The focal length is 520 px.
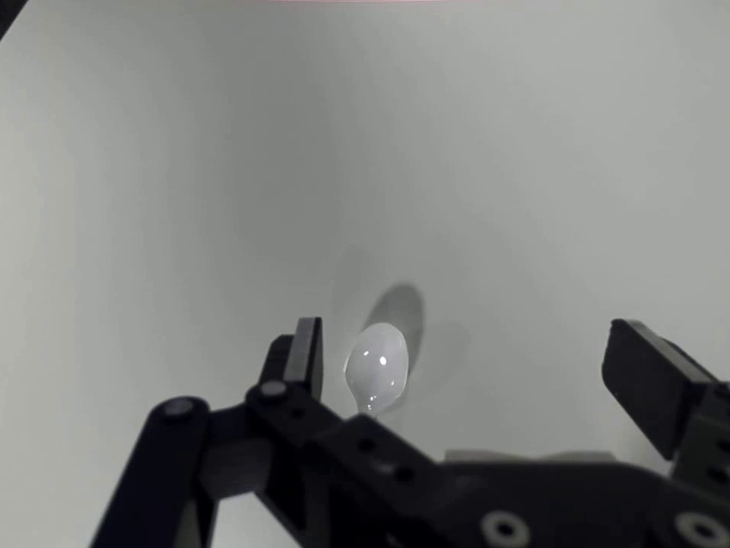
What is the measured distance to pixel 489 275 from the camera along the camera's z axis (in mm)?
303

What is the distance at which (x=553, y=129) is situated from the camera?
29.5 cm

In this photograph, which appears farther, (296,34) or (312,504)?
(296,34)

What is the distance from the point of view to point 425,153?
30.1cm

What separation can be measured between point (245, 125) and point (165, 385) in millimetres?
167

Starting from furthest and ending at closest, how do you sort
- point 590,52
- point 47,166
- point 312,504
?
1. point 47,166
2. point 590,52
3. point 312,504

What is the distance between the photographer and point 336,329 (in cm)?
31.2

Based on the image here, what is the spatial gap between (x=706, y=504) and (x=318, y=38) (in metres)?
0.294

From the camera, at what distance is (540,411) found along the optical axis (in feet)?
1.001

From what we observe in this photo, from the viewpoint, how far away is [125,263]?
0.319 m

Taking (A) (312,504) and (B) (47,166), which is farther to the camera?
(B) (47,166)

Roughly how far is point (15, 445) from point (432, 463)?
0.352m

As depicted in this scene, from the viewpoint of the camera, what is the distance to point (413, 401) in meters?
0.311

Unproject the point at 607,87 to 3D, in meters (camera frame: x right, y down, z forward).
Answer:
(0.135, -0.104, 0.291)

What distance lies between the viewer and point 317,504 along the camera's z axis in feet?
0.314

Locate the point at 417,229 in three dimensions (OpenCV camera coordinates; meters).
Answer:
(0.030, -0.026, 0.304)

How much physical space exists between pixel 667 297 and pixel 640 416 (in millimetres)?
185

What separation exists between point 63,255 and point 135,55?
0.427 ft

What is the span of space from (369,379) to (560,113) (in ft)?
0.615

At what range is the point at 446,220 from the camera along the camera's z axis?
303 millimetres

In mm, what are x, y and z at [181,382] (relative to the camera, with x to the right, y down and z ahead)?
(-114, 67, 322)

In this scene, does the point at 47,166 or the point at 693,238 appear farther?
the point at 47,166

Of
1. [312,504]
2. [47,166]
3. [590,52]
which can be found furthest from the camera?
[47,166]
